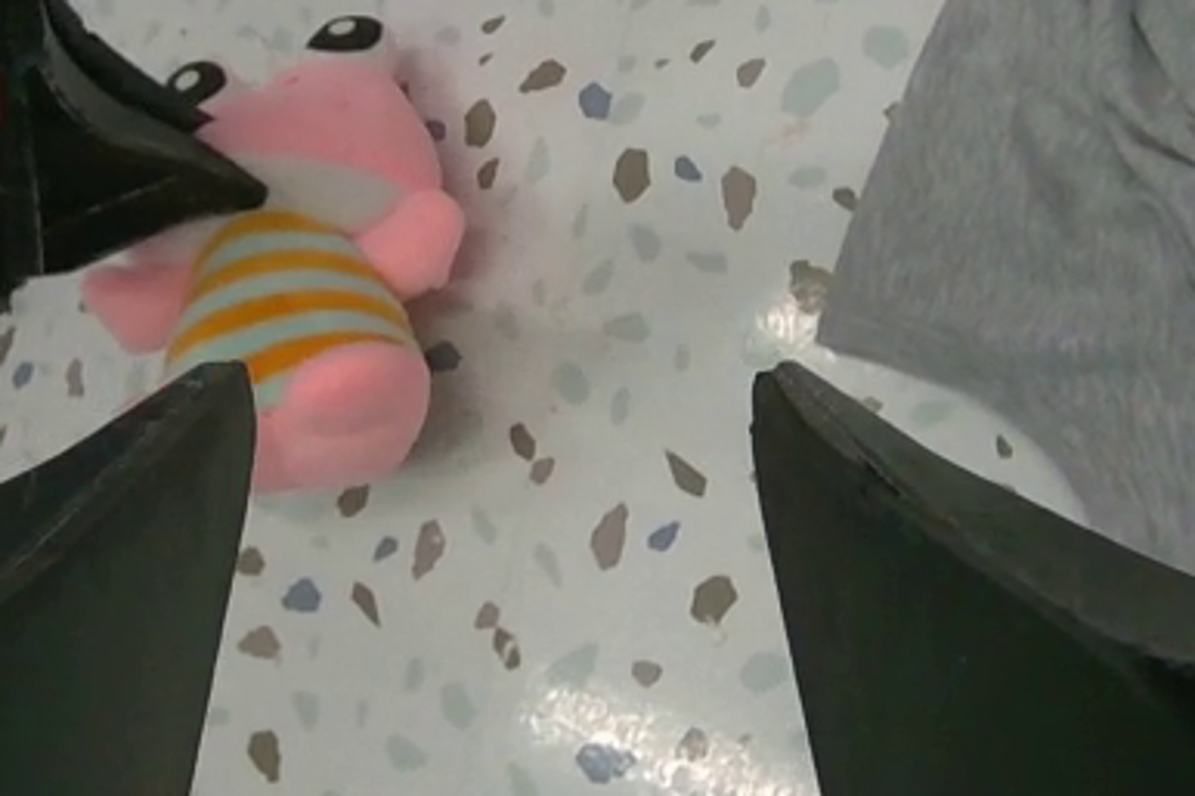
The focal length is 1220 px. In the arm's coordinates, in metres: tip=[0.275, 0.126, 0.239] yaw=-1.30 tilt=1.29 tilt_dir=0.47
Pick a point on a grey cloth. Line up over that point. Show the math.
Grey cloth: pixel (1168, 212)
Going straight down, the gripper lands at: (981, 538)
Offset right in the image ~ 0.061 m
Offset up in the image ~ 0.070 m
Image right, in the arm's axes = (cos(yaw), sin(yaw)) = (cos(-1.30), sin(-1.30)) = (0.267, -0.964)
Image up, in the arm's axes = (-sin(yaw), cos(yaw)) = (0.964, 0.267)
Move = offset right * image right + offset up * image up = 0.061 * (0.267, -0.964) + 0.070 * (0.964, 0.267) = (0.084, -0.040) m
New position = tip + move = (0.275, 0.126) + (0.084, -0.040) = (0.359, 0.086) m
Length of the move = sqrt(0.084**2 + (-0.040)**2) = 0.093 m
Lined up already (within 0.02 m)? 0.093 >= 0.02, so no
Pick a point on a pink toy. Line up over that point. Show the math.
Pink toy: pixel (292, 286)
Going straight down, the gripper lands at: (981, 538)
Offset right in the image ~ -0.179 m
Offset up in the image ~ 0.081 m
Image right, in the arm's axes = (cos(yaw), sin(yaw)) = (cos(-1.30), sin(-1.30)) = (0.267, -0.964)
Image up, in the arm's axes = (-sin(yaw), cos(yaw)) = (0.964, 0.267)
Move = offset right * image right + offset up * image up = -0.179 * (0.267, -0.964) + 0.081 * (0.964, 0.267) = (0.030, 0.194) m
New position = tip + move = (0.275, 0.126) + (0.030, 0.194) = (0.305, 0.320) m
Length of the move = sqrt(0.030**2 + 0.194**2) = 0.196 m
Lined up already (within 0.02 m)? 0.196 >= 0.02, so no
